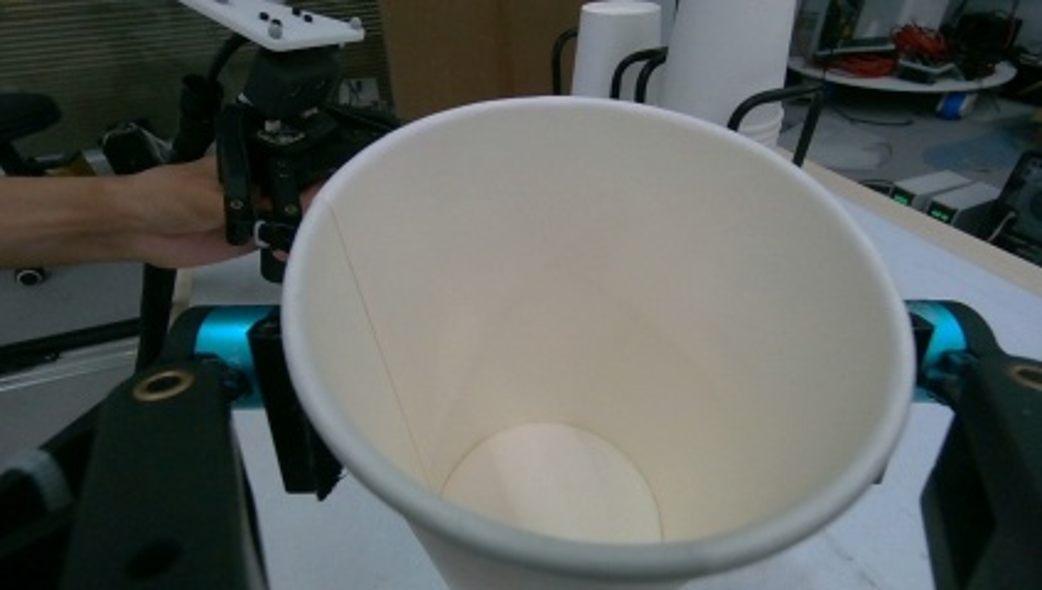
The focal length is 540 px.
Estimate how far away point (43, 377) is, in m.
1.234
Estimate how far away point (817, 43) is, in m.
2.418
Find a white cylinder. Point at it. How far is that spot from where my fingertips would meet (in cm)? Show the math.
Where the fingertips would meet: at (562, 325), depth ≈ 11.2 cm
White cylinder: at (728, 40), depth ≈ 27.4 cm
Ahead = object depth − fingertip depth = 27.4 − 11.2 = 16.2 cm
Right of the fingertips ≈ 9.9 cm
Down from the fingertips ≈ -13.8 cm
Distance = √(ahead² + right² + down²) = √(16.2² + 9.9² + (-13.8)²) = 23.5 cm
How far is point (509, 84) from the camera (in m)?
1.925
